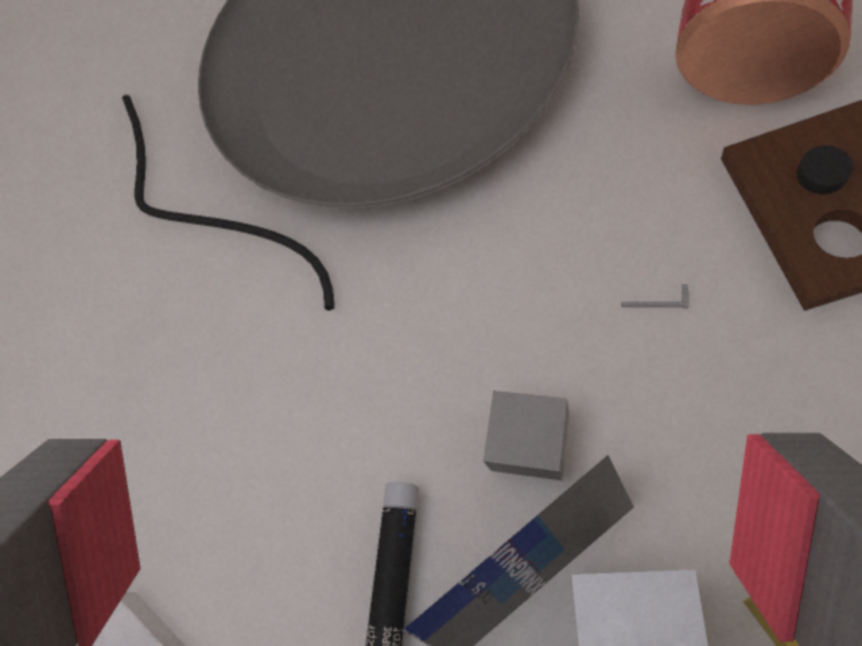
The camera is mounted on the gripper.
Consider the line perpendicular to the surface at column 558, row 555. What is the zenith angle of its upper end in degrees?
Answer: 72
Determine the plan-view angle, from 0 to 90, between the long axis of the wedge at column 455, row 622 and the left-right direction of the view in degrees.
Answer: 38
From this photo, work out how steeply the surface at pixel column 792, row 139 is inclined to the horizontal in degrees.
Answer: 0
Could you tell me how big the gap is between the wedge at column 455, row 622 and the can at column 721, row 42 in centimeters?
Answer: 23.0
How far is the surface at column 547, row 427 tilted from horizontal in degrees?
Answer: 0
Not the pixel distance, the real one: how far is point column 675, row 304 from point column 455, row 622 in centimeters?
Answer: 19.7
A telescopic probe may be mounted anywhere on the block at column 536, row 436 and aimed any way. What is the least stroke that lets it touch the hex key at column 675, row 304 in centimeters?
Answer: 6.6
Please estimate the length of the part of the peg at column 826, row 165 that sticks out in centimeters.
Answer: 0.9
